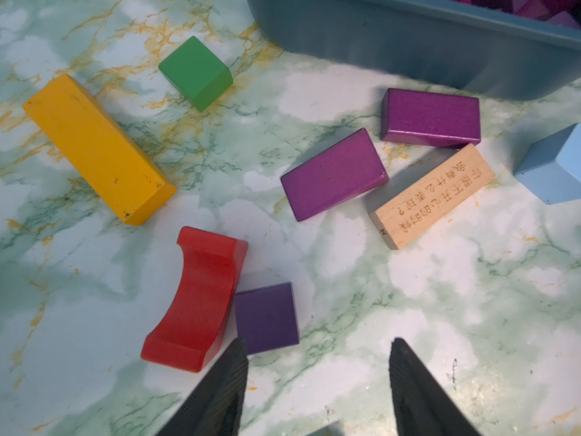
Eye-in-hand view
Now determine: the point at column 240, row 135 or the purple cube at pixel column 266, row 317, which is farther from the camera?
point at column 240, row 135
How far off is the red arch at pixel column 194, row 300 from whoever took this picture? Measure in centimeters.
14
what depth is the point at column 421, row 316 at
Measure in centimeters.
15
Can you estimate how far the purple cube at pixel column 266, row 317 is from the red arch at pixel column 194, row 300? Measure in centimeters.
4
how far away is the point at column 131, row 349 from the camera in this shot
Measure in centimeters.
16
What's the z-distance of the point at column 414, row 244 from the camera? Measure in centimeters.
16
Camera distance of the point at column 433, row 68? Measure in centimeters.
15
